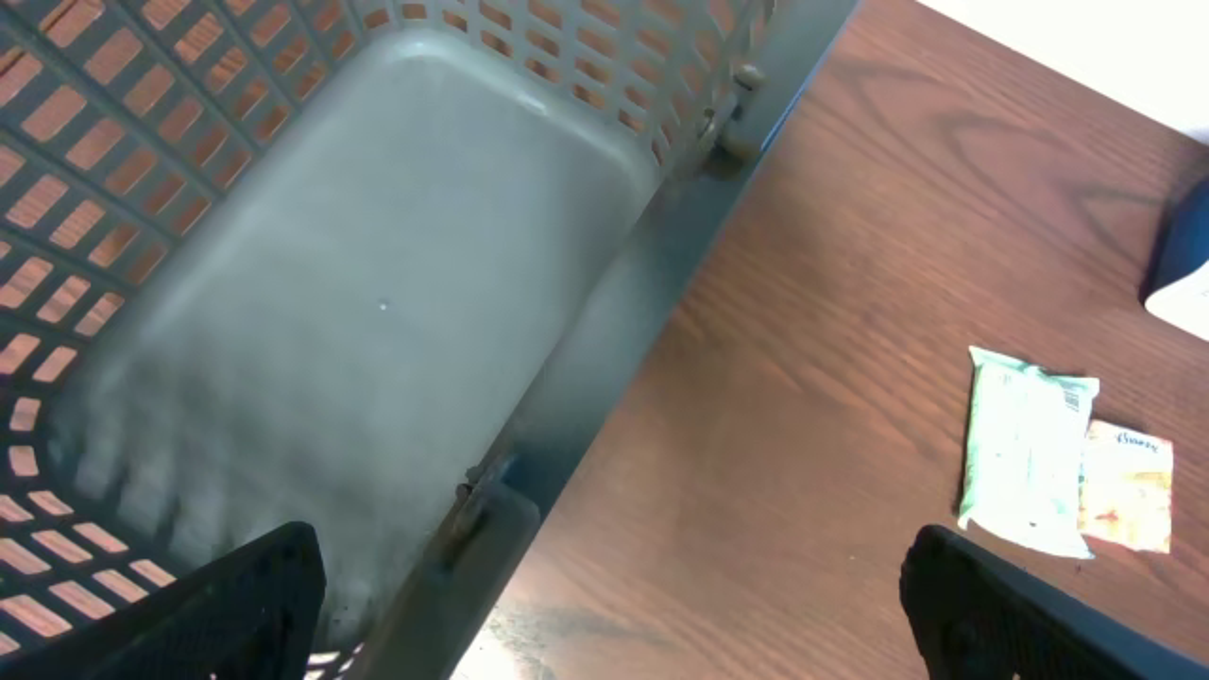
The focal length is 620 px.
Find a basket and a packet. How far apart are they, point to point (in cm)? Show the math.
Basket: pixel (295, 388), depth ≈ 38.7 cm
Packet: pixel (1030, 408), depth ≈ 42.5 cm
Offset across the image ≈ 49.3 cm
Depth offset = 42.5 − 38.7 = 3.8 cm
Total distance = √(offset across the image² + depth offset²) = √(49.3² + 3.8²) = 49.4 cm
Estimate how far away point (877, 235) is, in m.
0.45
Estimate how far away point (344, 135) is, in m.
0.43
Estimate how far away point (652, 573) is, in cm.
38.3
